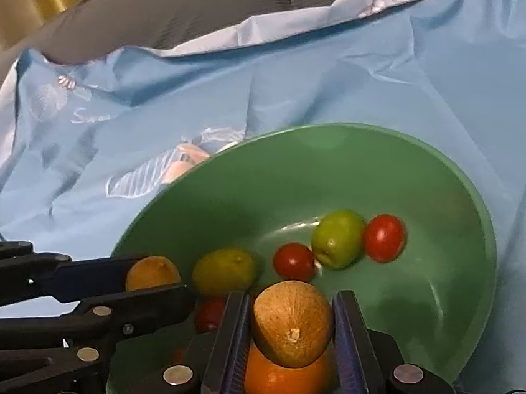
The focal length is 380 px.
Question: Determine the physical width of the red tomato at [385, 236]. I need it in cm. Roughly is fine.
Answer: I'd estimate 3 centimeters.

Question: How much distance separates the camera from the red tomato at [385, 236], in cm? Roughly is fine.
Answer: The red tomato at [385, 236] sits about 23 centimeters away.

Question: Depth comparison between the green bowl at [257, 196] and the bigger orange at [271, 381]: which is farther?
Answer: It's the green bowl.

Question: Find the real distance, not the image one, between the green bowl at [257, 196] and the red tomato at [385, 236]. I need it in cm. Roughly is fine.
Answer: Approximately 9 centimeters.

